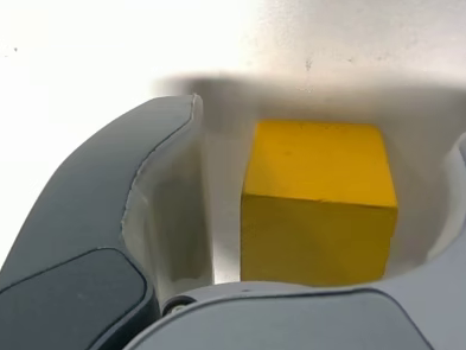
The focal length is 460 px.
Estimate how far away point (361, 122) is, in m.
0.148
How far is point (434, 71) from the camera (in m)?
0.134
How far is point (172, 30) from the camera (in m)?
0.144
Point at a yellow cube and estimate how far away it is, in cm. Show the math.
Location: (320, 207)
Endpoints: (242, 200), (396, 207)
Size in pixels = sqrt((396 - 242)^2 + (207 - 200)^2) = 154 px
Real size: about 3.9 cm
Depth = focal length * real size / size in pixels = 460 * 3.9 / 154 = 11.6 cm
